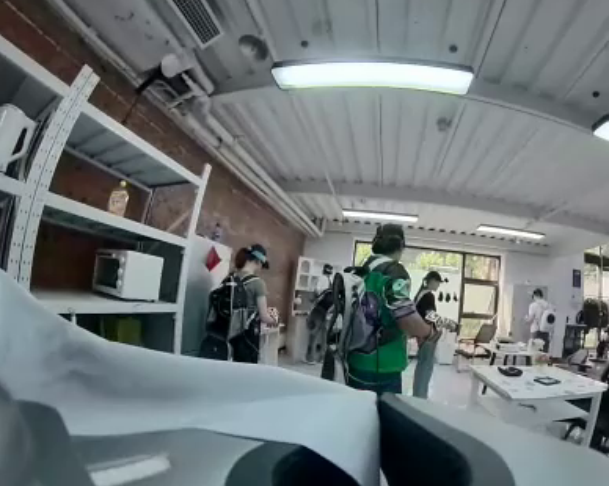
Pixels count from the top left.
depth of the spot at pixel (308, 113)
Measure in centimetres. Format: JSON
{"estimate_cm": 230.4}
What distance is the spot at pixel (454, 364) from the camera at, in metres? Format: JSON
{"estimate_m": 3.510}
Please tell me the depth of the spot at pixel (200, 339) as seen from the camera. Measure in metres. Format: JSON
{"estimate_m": 1.787}
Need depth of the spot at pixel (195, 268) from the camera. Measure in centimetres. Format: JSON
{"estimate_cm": 176.9}
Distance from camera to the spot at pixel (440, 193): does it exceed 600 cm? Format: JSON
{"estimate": false}
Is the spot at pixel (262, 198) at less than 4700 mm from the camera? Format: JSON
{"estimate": true}
